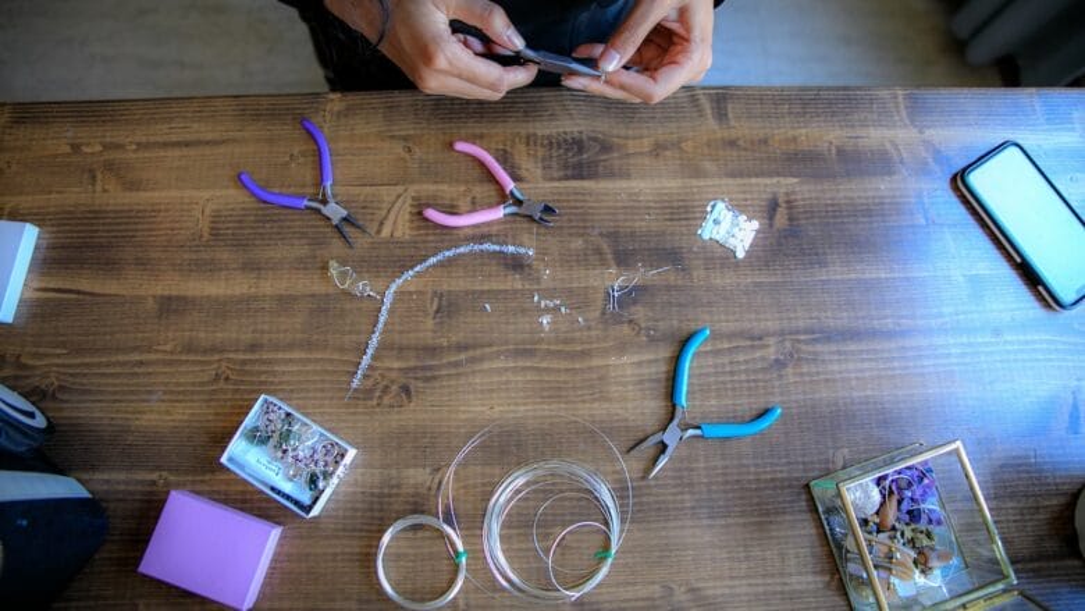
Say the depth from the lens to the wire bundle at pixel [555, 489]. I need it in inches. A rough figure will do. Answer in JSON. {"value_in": 27}
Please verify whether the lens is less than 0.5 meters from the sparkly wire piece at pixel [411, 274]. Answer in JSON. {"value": false}
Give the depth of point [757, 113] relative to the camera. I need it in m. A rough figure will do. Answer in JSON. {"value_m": 0.75}
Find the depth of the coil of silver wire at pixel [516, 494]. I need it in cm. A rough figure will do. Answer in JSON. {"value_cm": 68}
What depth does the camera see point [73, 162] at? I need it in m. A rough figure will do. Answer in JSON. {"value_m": 0.74}
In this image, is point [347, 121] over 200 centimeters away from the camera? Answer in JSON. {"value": false}
